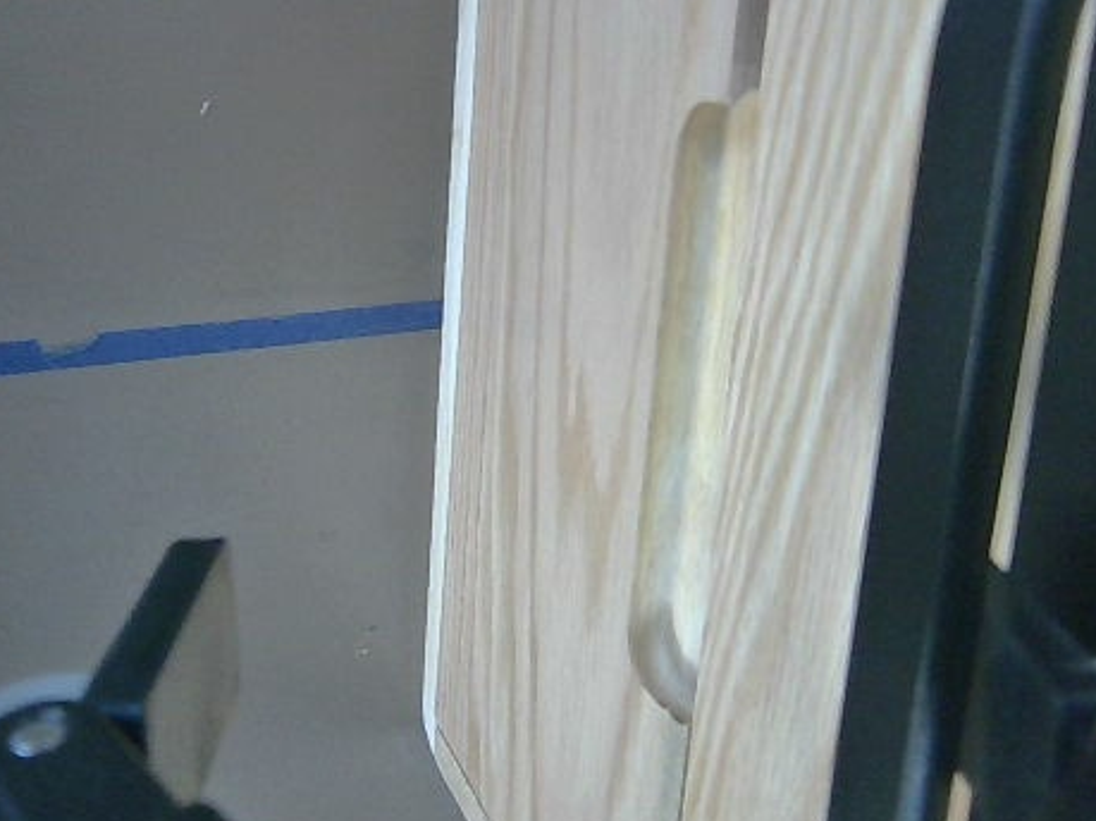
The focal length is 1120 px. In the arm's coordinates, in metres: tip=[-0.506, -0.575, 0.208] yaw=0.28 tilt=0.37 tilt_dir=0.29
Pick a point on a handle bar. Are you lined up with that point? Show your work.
Handle bar: pixel (946, 325)
Where the gripper would land: (297, 298)
Error right in the image ~ 0.022 m
Error up in the image ~ 0.044 m (measured in the arm's xy plane; from this camera angle, the point appears below the landing spot)
Image right, in the arm's axes = (cos(yaw), sin(yaw)) = (cos(0.28), sin(0.28)) = (0.961, 0.276)
Image up, in the arm's axes = (-sin(yaw), cos(yaw)) = (-0.276, 0.961)
Move = error right * image right + error up * image up = 0.022 * (0.961, 0.276) + 0.044 * (-0.276, 0.961) = (0.009, 0.048) m
New position = tip + move = (-0.506, -0.575) + (0.009, 0.048) = (-0.497, -0.527) m
Length of the move = sqrt(0.009**2 + 0.048**2) = 0.049 m
Lined up (within 0.02 m)? 0.049 >= 0.02, so no
